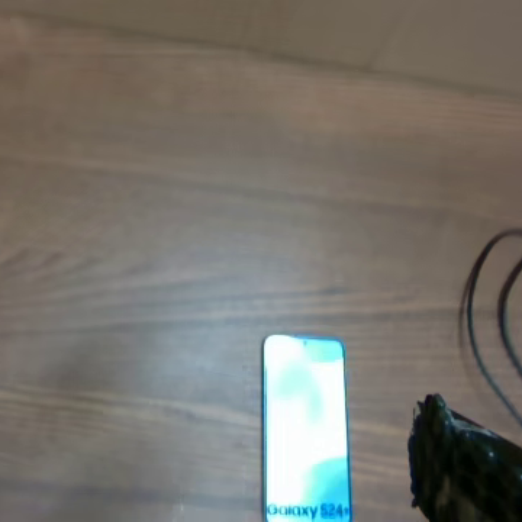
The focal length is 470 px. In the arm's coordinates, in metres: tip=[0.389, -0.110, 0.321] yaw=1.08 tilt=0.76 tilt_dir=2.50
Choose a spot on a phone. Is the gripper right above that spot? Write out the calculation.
Phone: pixel (306, 427)
Spot straight below the gripper: (140, 410)
Gap right in the picture ≈ 0.145 m
Gap up in the picture ≈ -0.014 m
Picture right, in the arm's axes = (cos(yaw), sin(yaw)) = (cos(1.08), sin(1.08)) = (0.471, 0.882)
Picture up, in the arm's axes = (-sin(yaw), cos(yaw)) = (-0.882, 0.471)
Move = gap right * picture right + gap up * picture up = 0.145 * (0.471, 0.882) + (-0.014) * (-0.882, 0.471) = (0.081, 0.121) m
New position = tip + move = (0.389, -0.110) + (0.081, 0.121) = (0.470, 0.011) m
Distance to move = sqrt(0.081^2 + 0.121^2) = 0.146 m
Lined up (within 0.02 m)? 0.146 >= 0.02, so no
